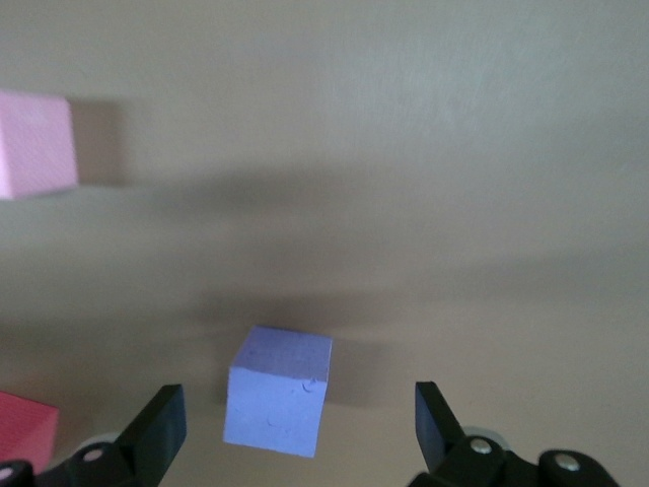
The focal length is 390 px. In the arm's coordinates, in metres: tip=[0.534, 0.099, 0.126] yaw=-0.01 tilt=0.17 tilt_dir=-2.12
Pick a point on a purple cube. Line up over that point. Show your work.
Purple cube: at (280, 365)
Going straight down, the gripper lands at: (325, 281)
Gap right in the image ≈ -0.027 m
Gap up in the image ≈ -0.040 m
Image right, in the arm's axes = (cos(yaw), sin(yaw)) = (cos(-0.01), sin(-0.01)) = (1.000, -0.010)
Image up, in the arm's axes = (-sin(yaw), cos(yaw)) = (0.010, 1.000)
Move = gap right × image right + gap up × image up = -0.027 × (1.000, -0.010) + (-0.040) × (0.010, 1.000) = (-0.027, -0.040) m
Goal = tip + move = (0.534, 0.099) + (-0.027, -0.040) = (0.507, 0.059) m
Distance to move = √((-0.027)² + (-0.040)²) = 0.048 m
Lined up to begin with (within 0.02 m)? 0.048 ≥ 0.02, so no
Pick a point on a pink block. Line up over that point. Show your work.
Pink block: at (37, 141)
Going straight down, the gripper lands at: (325, 281)
Gap right in the image ≈ -0.176 m
Gap up in the image ≈ 0.103 m
Image right, in the arm's axes = (cos(yaw), sin(yaw)) = (cos(-0.01), sin(-0.01)) = (1.000, -0.010)
Image up, in the arm's axes = (-sin(yaw), cos(yaw)) = (0.010, 1.000)
Move = gap right × image right + gap up × image up = -0.176 × (1.000, -0.010) + 0.103 × (0.010, 1.000) = (-0.175, 0.105) m
Goal = tip + move = (0.534, 0.099) + (-0.175, 0.105) = (0.359, 0.204) m
Distance to move = √((-0.175)² + 0.105²) = 0.204 m
Lined up to begin with (within 0.02 m)? 0.204 ≥ 0.02, so no
